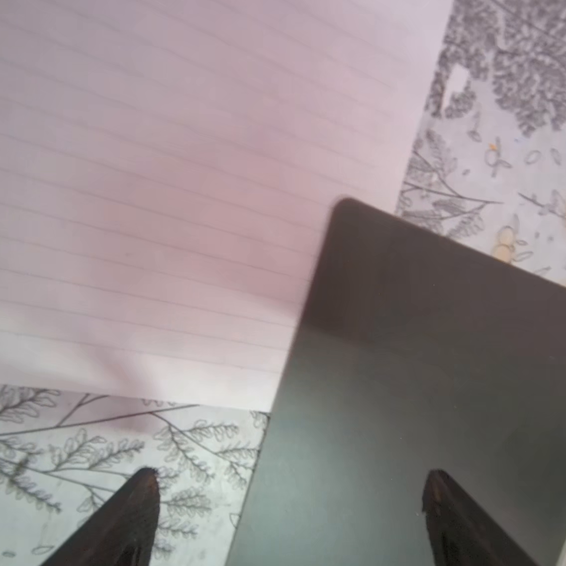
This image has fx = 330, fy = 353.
**Question:** How far away along the pointing direction is the page seen at <100, 148> from the gripper fingertips? Answer in a sentence.
**Answer:** Along where the gripper points, the separation between its tips and the page seen at <100, 148> is 3.4 cm.

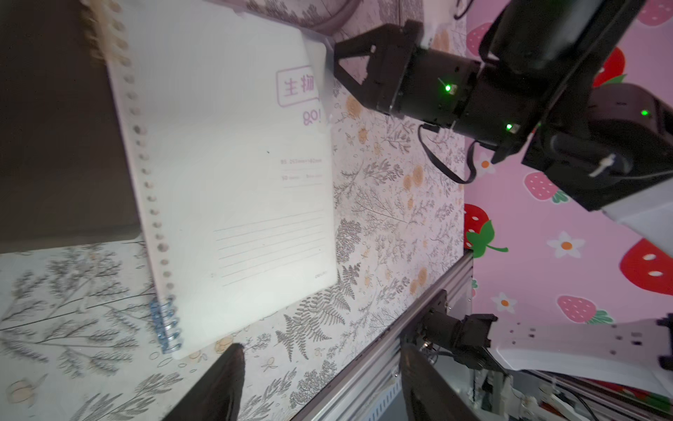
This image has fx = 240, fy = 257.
**Question:** How far away along the pointing direction is the page seen at <223, 113> from the gripper fingertips? Answer in a sentence.
**Answer:** Along where the gripper points, the separation between its tips and the page seen at <223, 113> is 16.3 cm.

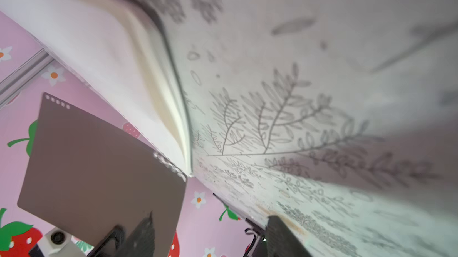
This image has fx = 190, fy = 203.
**Question:** How far away along the pointing direction is the dark brown notebook seen at <96, 180> from the gripper fingertips? Answer in a sentence.
**Answer:** Along where the gripper points, the separation between its tips and the dark brown notebook seen at <96, 180> is 14.1 cm.

